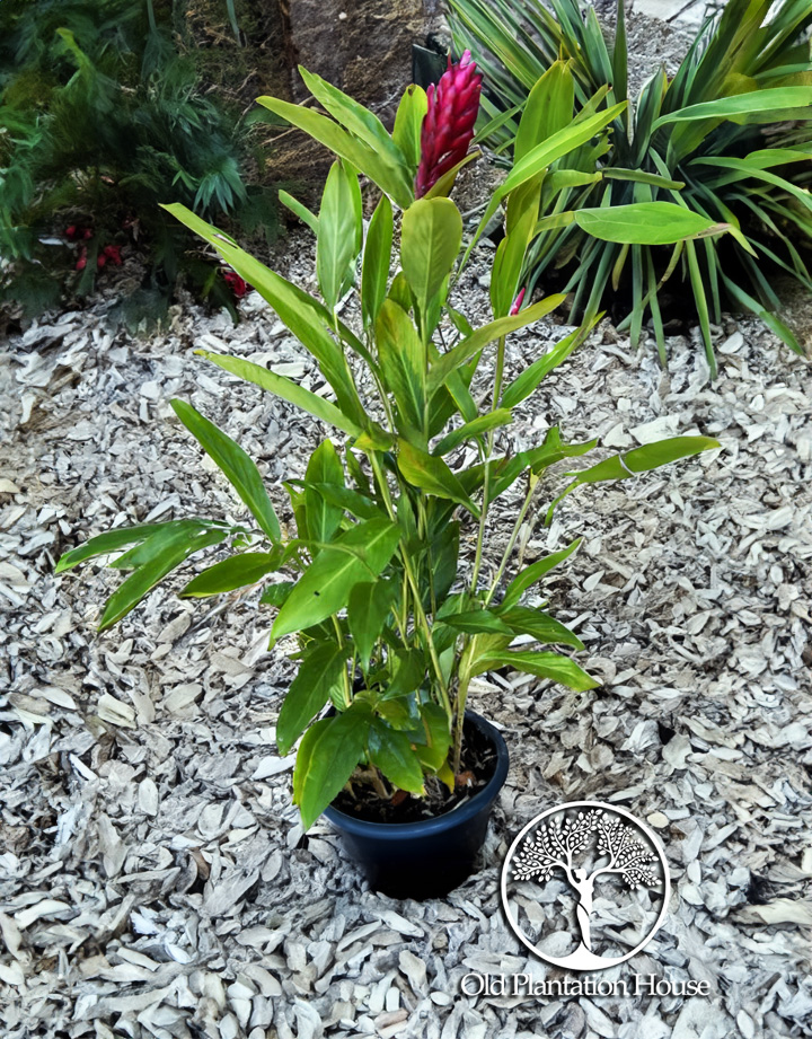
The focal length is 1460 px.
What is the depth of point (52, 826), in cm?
195.8
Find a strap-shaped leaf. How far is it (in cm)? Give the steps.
Position in the image: (288, 309)
Endpoints: (175, 203), (362, 422)
Size in the image = √((362 - 175)² + (422 - 203)²) = 288 px
Actual size ≈ 27.3 cm
Distance = focal length · actual size / size in the image = 1460 · 27.3 / 288 = 138.4 cm
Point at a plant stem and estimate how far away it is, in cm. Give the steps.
Position in the image: (413, 587)
Endpoints: (372, 451), (449, 715)
Size in the image = √((449 - 372)² + (715 - 451)²) = 275 px
Actual size ≈ 30.0 cm
Distance = focal length · actual size / size in the image = 1460 · 30.0 / 275 = 159.3 cm
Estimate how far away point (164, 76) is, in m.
2.503
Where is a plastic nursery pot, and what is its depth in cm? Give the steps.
Position in the image: (426, 839)
Endpoints: (368, 878), (505, 778)
Size in the image = √((505 - 368)² + (878 - 778)²) = 170 px
Actual size ≈ 20.1 cm
Distance = focal length · actual size / size in the image = 1460 · 20.1 / 170 = 172.6 cm
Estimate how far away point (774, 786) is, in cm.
196.6
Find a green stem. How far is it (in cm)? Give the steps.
Position in the image: (487, 465)
Endpoints: (474, 593), (503, 336)
Size in the image = √((503 - 474)² + (593 - 336)²) = 259 px
Actual size ≈ 28.4 cm
Distance = focal length · actual size / size in the image = 1460 · 28.4 / 259 = 160.1 cm
